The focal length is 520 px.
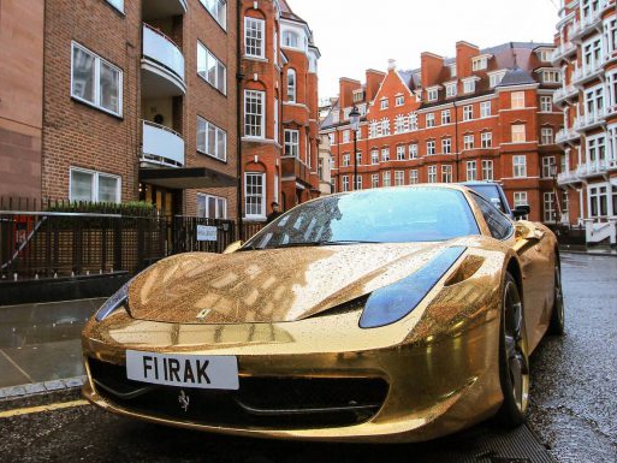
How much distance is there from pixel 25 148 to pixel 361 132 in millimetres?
66657

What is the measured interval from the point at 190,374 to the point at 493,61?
221 feet

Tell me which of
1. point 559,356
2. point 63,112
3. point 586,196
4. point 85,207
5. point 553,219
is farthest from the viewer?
point 553,219

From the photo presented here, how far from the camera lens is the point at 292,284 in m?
2.40

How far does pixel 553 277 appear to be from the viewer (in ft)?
15.6

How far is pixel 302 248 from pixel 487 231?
3.65ft

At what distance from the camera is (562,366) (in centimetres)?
392

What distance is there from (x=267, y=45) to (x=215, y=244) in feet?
54.6

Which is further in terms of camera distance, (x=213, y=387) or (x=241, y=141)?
(x=241, y=141)

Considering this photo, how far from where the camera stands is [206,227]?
11857 millimetres

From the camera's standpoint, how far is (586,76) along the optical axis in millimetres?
39829

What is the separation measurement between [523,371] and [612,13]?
41478mm

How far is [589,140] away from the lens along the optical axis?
4106cm

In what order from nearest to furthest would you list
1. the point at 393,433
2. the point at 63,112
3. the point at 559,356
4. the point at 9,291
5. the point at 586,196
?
1. the point at 393,433
2. the point at 559,356
3. the point at 9,291
4. the point at 63,112
5. the point at 586,196

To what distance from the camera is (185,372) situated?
6.52ft

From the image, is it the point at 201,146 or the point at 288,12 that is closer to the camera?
the point at 201,146

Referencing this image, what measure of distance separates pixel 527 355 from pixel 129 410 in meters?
2.19

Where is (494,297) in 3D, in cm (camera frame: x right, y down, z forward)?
(83, 30, 238)

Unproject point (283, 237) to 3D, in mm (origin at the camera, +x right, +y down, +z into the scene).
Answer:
(-175, 41, 3507)

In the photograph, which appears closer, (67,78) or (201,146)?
(67,78)

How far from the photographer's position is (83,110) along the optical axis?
39.5 ft

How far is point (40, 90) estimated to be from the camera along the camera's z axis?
10.7m

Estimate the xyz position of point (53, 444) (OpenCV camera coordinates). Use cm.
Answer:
(-130, 109, 253)
